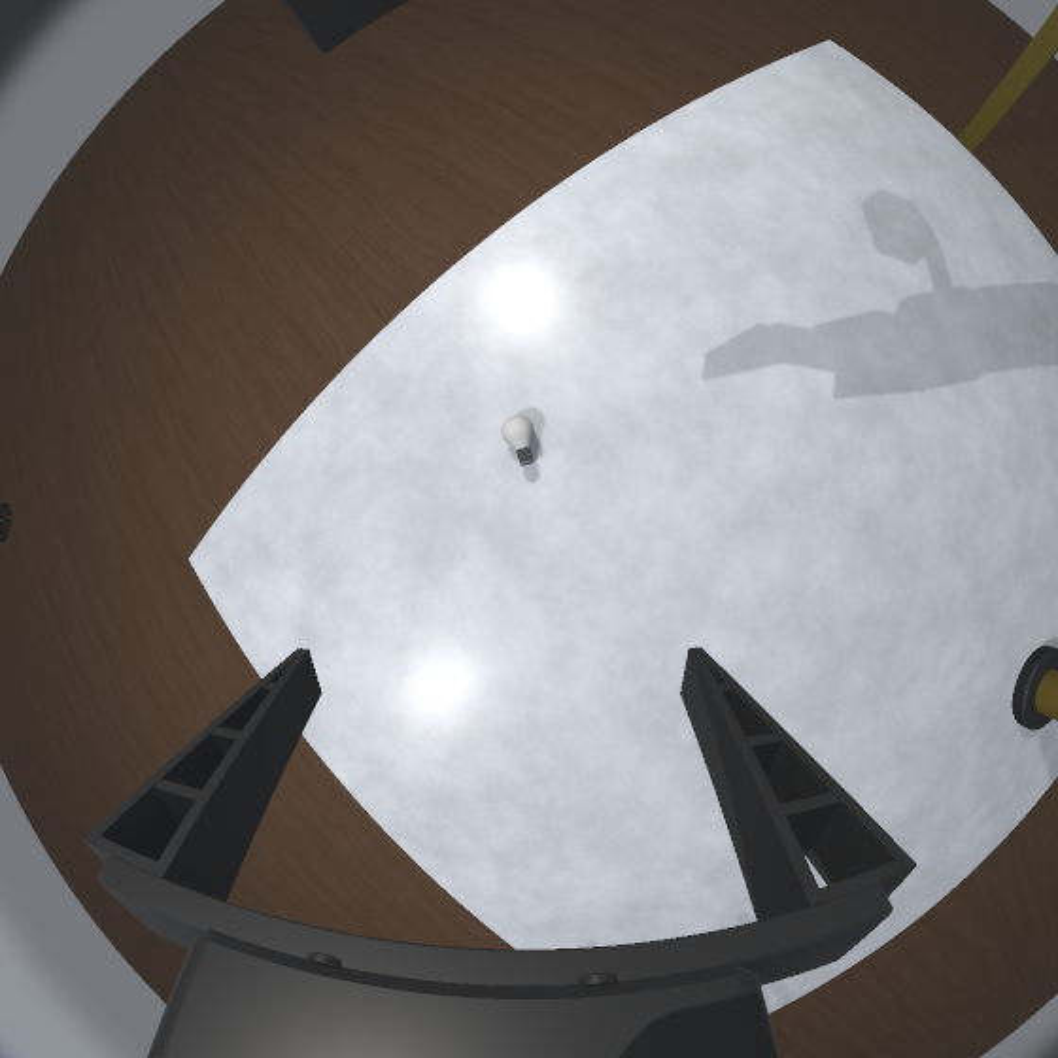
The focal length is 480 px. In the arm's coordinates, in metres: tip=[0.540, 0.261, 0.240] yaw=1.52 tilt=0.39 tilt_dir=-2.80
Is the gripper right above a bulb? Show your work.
Bulb: pixel (520, 437)
Going straight down, the gripper lands at: (573, 575)
Gap right in the image: about -0.035 m
Gap up in the image: about 0.105 m
Image right, in the arm's axes = (cos(yaw), sin(yaw)) = (cos(1.52), sin(1.52)) = (0.051, 0.999)
Image up, in the arm's axes = (-sin(yaw), cos(yaw)) = (-0.999, 0.051)
Move = gap right * image right + gap up * image up = -0.035 * (0.051, 0.999) + 0.105 * (-0.999, 0.051) = (-0.107, -0.030) m
New position = tip + move = (0.540, 0.261) + (-0.107, -0.030) = (0.433, 0.231) m
Length of the move = sqrt((-0.107)^2 + (-0.030)^2) = 0.111 m
Lined up (within 0.02 m)? 0.111 >= 0.02, so no
